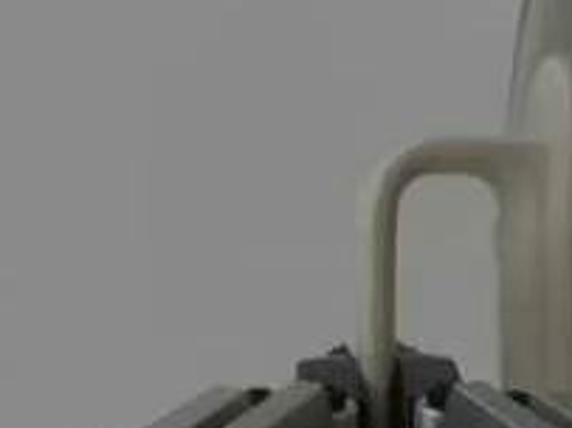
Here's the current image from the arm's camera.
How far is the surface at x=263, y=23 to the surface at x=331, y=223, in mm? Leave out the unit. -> 117
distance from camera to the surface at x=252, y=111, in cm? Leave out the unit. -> 51.4
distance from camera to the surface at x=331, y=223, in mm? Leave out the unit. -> 513
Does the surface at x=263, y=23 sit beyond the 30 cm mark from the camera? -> Yes
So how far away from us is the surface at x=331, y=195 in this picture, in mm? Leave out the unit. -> 513
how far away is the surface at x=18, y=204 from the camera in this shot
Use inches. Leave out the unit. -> 20.4
